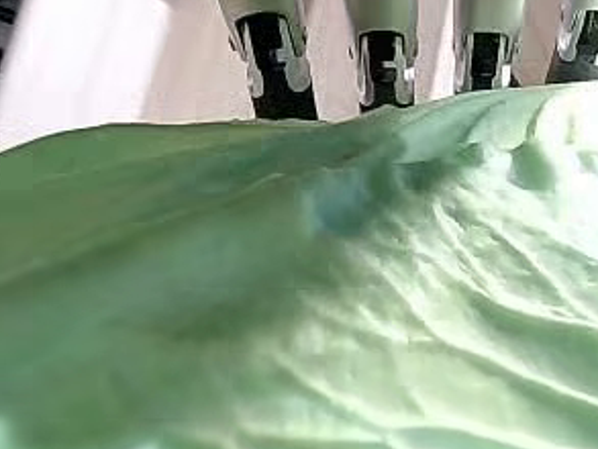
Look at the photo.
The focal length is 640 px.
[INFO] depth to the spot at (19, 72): 11.2 inches.
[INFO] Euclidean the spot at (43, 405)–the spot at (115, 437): 0.5 inches.
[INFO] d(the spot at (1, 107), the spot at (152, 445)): 8.6 inches.
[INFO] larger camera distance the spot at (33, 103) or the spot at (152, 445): The spot at (33, 103).
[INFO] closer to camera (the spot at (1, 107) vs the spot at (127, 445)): The spot at (127, 445).
